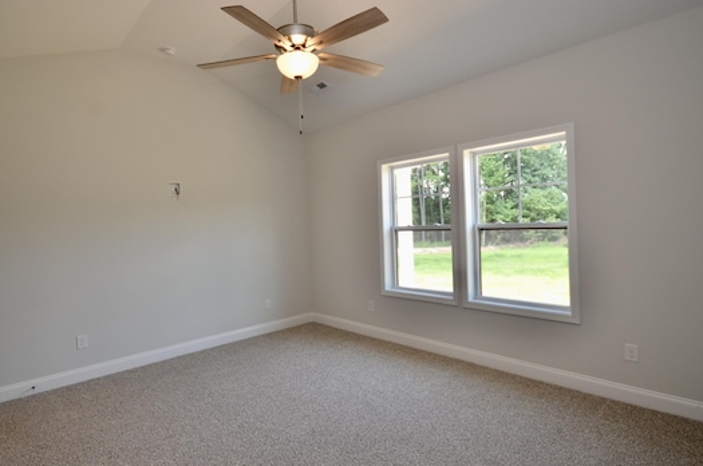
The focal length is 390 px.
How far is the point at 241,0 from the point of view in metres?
3.05

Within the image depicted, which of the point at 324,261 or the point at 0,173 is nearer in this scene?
the point at 0,173

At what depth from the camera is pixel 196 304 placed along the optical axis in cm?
433

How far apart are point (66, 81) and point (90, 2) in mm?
1060

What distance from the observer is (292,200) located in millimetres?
5272

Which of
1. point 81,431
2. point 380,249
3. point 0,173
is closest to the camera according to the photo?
point 81,431

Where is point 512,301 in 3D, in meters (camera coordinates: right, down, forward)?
(1.44, 0.62, 3.64)

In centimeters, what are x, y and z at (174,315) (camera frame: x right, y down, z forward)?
(-191, 88, 416)

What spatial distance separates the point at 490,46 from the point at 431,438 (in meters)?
2.94

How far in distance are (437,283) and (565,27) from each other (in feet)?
8.25

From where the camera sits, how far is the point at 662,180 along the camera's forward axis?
8.97 feet

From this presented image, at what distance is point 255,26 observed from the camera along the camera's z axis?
84.1 inches

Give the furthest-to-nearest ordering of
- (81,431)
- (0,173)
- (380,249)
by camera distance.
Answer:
(380,249)
(0,173)
(81,431)

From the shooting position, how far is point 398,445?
2439 mm

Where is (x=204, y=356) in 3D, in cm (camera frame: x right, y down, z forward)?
(-156, 130, 411)

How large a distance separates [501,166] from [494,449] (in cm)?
231

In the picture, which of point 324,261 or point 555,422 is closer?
point 555,422

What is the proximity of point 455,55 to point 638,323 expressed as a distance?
247 cm

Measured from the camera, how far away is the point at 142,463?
2259 millimetres

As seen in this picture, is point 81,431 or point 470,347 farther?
point 470,347

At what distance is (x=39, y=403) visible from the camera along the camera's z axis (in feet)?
10.1

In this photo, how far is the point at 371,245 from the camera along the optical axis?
4703 mm

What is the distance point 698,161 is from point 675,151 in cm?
13
